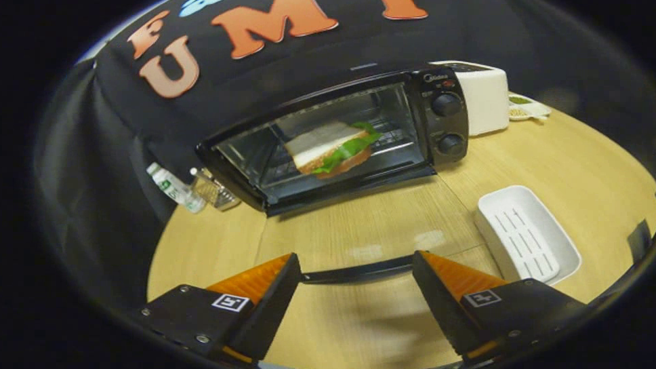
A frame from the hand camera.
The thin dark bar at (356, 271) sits 0.24 m from the camera.
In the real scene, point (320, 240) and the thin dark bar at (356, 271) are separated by 0.08 m, point to point.
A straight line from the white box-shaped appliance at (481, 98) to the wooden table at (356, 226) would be 0.31 m long.
